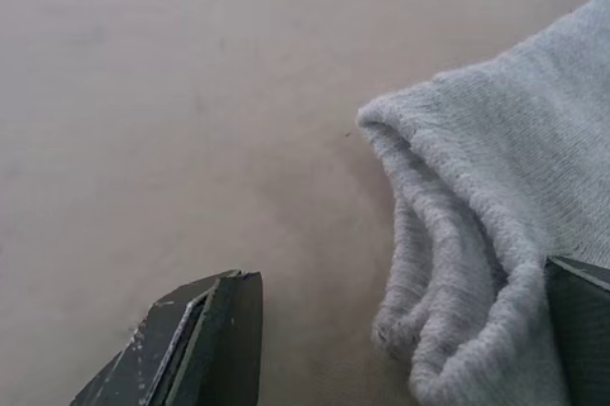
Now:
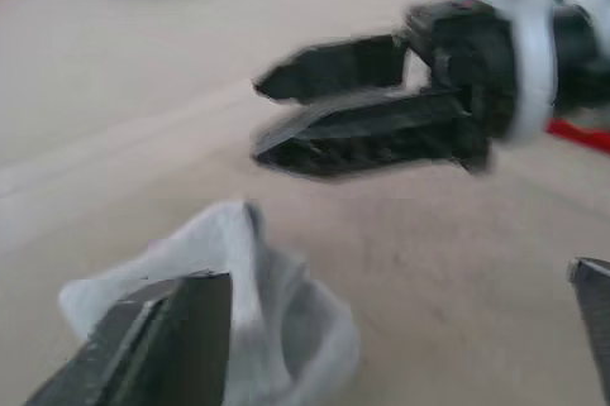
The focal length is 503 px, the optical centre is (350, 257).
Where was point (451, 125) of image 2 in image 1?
out of view
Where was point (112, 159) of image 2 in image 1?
out of view
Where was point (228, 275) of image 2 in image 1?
on the gripper
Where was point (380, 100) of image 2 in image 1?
out of view
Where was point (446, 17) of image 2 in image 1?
out of view
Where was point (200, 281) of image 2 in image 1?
on the gripper
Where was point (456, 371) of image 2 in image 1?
out of view
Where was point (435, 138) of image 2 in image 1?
out of view
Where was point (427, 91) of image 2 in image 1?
out of view
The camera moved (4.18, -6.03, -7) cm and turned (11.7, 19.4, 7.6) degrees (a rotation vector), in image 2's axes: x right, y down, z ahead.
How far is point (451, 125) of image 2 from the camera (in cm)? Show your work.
Same point in image 1: out of view, so can't triangulate
Depth ≈ 18.0 cm
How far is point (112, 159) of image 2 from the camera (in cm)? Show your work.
Same point in image 1: out of view, so can't triangulate
Depth ≈ 31.6 cm
